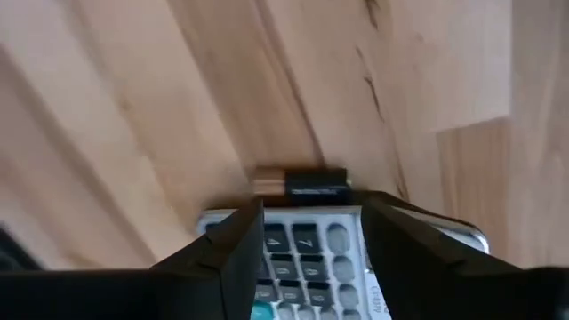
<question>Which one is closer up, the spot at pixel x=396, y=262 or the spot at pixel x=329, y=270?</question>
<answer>The spot at pixel x=396, y=262, I think.</answer>
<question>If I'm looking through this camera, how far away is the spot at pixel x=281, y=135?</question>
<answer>14.6 cm.</answer>
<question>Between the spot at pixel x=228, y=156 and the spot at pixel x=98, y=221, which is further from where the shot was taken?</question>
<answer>It's the spot at pixel x=98, y=221.</answer>
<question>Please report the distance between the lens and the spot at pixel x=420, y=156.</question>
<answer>Roughly 14.5 cm.</answer>
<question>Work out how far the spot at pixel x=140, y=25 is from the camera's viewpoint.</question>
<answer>It's 12.8 cm away.</answer>
